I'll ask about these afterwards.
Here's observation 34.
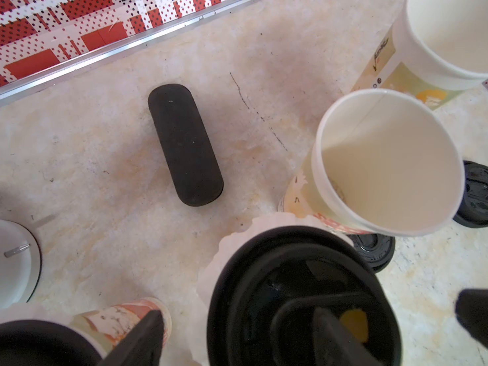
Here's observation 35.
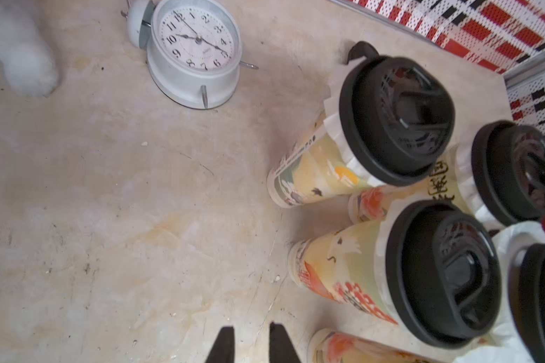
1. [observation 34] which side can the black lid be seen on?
Right.
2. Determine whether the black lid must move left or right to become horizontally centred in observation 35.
Left.
